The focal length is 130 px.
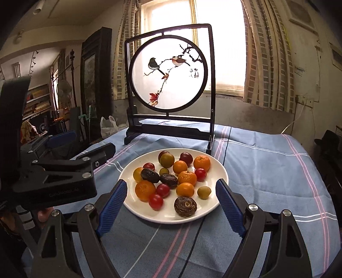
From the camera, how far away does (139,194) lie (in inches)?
9.94

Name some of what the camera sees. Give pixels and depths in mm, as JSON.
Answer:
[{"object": "blue tablecloth", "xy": [267, 167], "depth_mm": 335}, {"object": "fruit", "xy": [186, 177], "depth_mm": 284}]

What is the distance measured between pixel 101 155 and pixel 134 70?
17.64 inches

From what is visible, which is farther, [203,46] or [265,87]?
[203,46]

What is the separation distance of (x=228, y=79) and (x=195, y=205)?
1.079 m

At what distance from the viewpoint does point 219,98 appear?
3.324 ft

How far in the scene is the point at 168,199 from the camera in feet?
0.867

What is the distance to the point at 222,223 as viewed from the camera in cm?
20.3

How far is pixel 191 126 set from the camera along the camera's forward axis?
642mm

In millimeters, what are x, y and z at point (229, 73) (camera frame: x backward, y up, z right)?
(-920, 604, 487)

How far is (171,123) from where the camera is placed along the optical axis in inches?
27.47

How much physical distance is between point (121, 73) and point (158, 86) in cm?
91.6

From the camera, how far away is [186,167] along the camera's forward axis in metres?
0.327

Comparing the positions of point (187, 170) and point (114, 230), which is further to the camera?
point (187, 170)

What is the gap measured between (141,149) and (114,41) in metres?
1.599

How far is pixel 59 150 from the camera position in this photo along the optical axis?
136.1cm

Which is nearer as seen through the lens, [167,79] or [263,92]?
[167,79]

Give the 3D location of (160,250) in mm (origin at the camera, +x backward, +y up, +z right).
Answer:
(-167, -174, -19)
